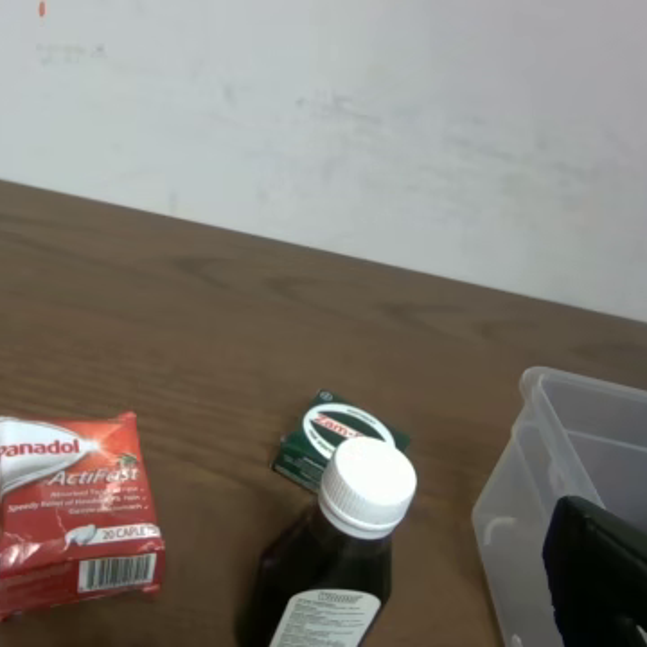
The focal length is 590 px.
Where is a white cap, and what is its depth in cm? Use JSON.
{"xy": [369, 475], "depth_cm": 19.5}
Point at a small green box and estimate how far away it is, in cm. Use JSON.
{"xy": [333, 421], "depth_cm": 34.8}
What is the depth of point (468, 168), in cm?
57.3
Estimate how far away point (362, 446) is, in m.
0.204
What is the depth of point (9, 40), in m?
0.522
